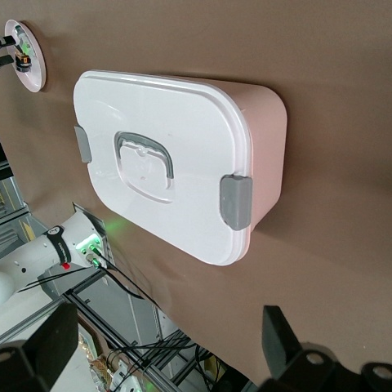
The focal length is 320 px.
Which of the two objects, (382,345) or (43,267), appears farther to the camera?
(43,267)

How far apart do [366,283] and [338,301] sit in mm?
66

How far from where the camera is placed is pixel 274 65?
1.371ft

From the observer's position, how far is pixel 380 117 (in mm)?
359

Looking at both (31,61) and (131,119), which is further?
(31,61)

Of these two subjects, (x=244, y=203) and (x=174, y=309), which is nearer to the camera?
(x=244, y=203)

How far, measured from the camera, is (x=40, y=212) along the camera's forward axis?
147.7 cm

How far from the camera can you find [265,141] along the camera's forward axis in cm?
37.9

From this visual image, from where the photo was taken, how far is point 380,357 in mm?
505

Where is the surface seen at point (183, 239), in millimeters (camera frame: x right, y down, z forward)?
(-18, 61, 452)

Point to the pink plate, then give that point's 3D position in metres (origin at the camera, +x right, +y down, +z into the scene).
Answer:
[33, 53], at (-0.429, -0.375, 0.824)

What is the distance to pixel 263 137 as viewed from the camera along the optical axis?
1.227 ft

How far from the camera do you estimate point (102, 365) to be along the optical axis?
6.059ft

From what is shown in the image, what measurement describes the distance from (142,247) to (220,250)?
0.544 m

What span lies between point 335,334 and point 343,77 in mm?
428

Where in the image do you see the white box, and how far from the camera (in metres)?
[168,180], 0.420 metres

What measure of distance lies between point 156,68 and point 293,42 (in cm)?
26.4

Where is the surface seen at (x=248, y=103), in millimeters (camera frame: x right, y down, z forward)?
(60, -105, 358)

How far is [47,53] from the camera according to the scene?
2.638 ft
